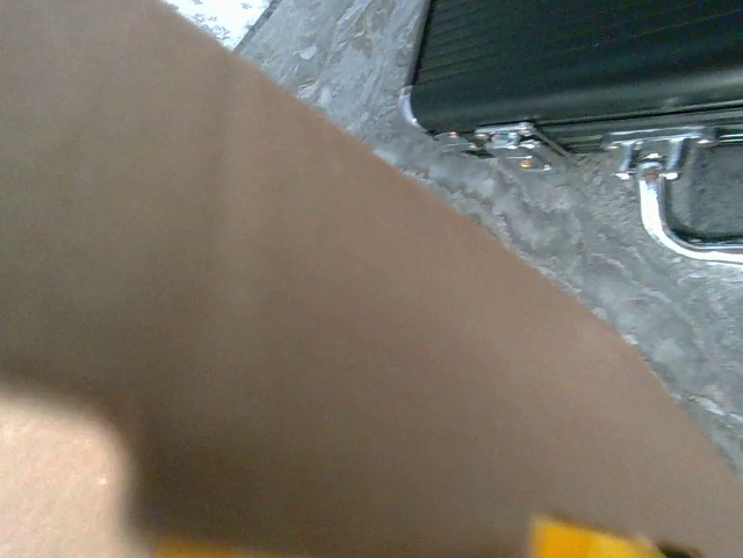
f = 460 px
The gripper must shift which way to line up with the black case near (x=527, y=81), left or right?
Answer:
It's right for the black case near (x=527, y=81).
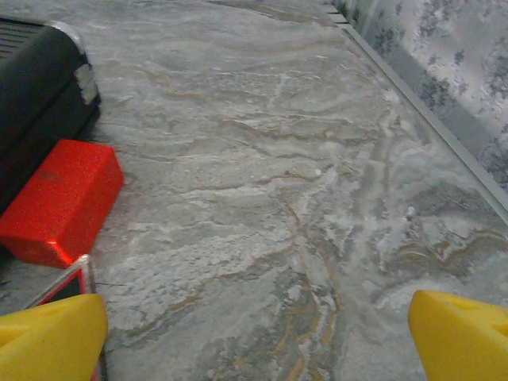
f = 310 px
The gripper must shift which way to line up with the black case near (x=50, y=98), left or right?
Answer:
It's left for the black case near (x=50, y=98).
